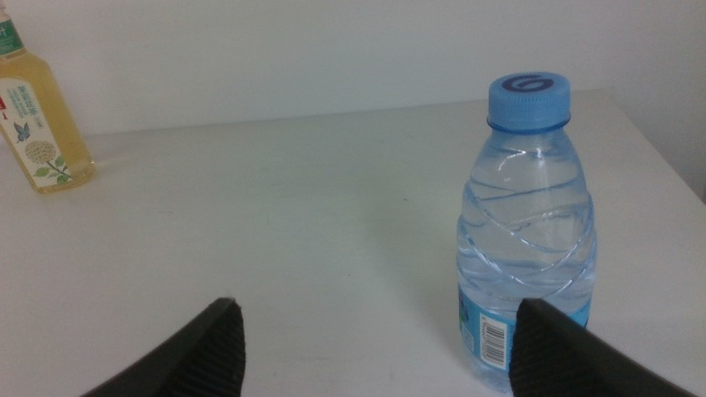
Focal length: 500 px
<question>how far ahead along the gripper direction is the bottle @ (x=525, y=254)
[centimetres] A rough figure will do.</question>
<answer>around 9 centimetres</answer>
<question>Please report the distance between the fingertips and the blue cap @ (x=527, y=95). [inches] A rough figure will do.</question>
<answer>around 4 inches</answer>
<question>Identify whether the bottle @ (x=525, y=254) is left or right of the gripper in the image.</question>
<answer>right</answer>
